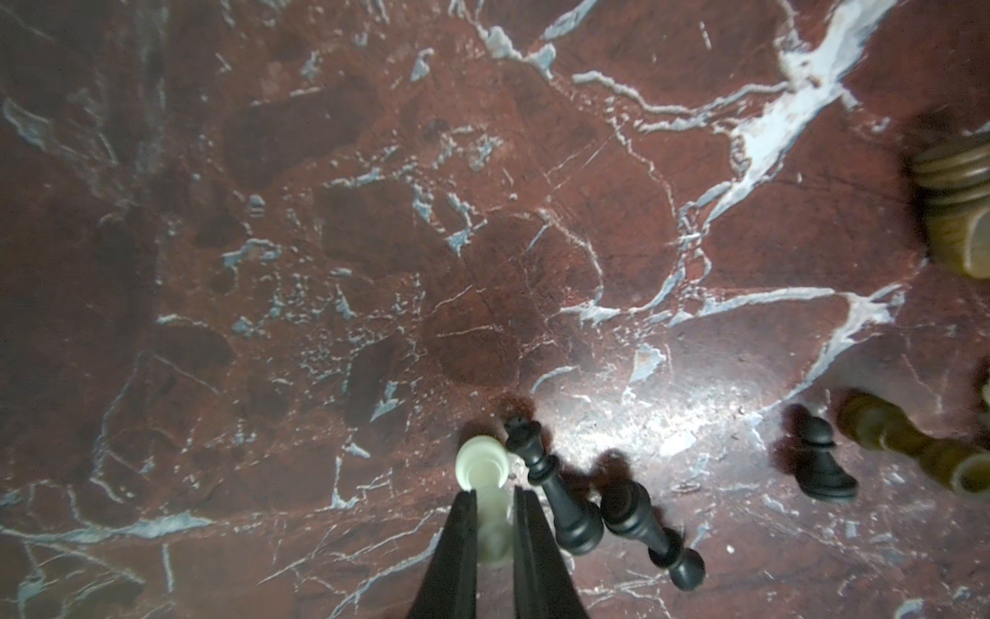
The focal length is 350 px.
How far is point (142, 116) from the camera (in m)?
0.110
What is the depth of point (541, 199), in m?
0.112
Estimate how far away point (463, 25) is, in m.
0.103
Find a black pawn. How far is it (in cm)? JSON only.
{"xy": [627, 508], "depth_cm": 11.5}
